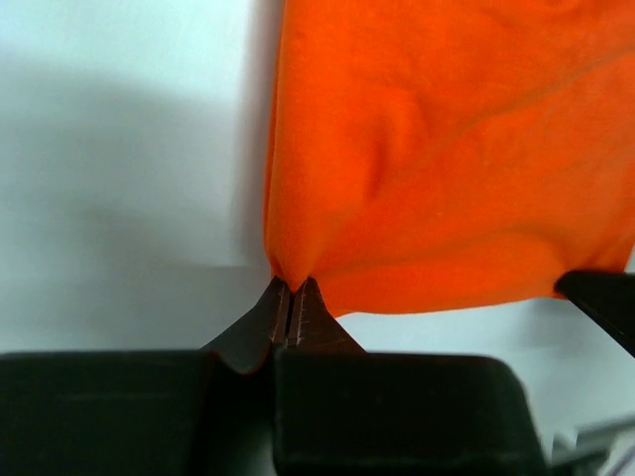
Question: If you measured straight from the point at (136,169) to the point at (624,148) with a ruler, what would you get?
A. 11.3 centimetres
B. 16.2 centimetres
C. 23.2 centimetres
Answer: C

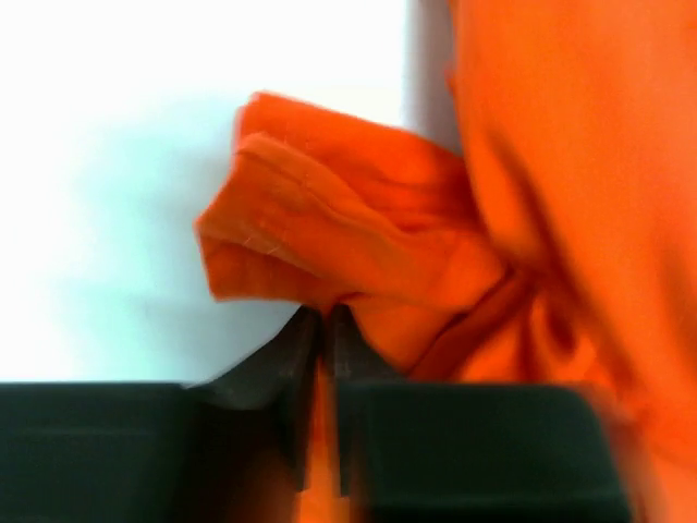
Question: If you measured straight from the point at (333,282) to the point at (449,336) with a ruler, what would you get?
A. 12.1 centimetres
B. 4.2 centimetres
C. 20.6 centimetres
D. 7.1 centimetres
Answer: B

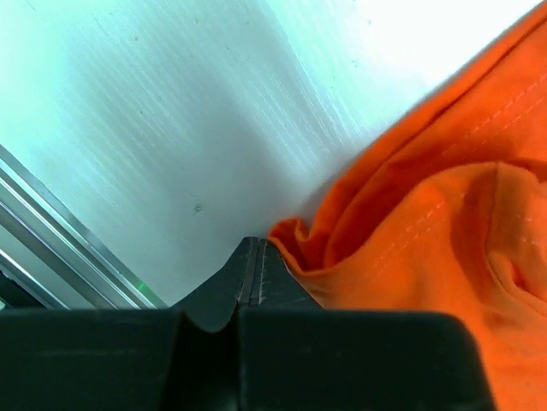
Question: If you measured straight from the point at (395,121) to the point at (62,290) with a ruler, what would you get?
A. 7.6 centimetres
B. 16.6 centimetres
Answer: B

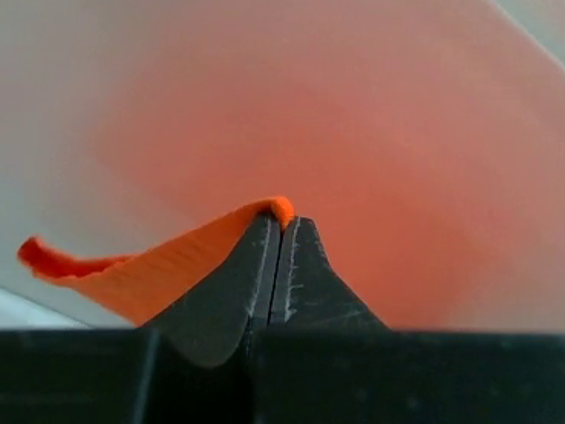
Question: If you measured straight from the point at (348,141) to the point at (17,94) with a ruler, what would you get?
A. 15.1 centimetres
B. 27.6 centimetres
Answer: B

